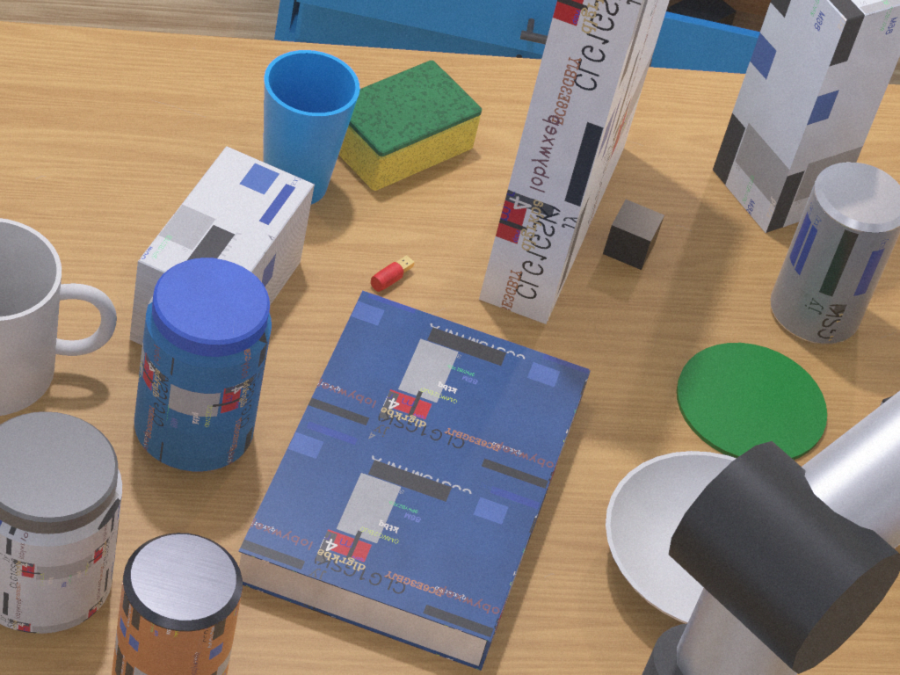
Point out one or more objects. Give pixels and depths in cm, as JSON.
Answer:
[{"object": "sponge", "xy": [409, 125], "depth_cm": 173.4}, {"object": "can", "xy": [838, 253], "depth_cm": 164.6}]

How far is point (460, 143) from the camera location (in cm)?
177.1

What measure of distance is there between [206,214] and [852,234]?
16.88 inches

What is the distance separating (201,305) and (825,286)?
1.485 feet

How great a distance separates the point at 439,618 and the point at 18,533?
25.9 cm

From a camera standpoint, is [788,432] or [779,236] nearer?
[788,432]

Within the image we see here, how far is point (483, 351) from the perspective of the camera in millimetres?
1615

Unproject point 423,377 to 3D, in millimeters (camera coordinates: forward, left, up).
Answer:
(1591, 17, -26)

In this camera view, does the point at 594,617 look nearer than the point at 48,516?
No

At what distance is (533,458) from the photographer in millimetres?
1561

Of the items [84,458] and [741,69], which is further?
[741,69]

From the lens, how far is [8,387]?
153.4 centimetres

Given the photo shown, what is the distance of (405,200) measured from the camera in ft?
5.71

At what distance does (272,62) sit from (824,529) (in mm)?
716

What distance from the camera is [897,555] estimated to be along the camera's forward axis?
1082 mm

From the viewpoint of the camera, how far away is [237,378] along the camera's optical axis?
1.48m

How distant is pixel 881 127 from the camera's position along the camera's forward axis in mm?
1881

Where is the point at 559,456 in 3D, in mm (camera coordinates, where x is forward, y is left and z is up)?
(1583, -71, -77)
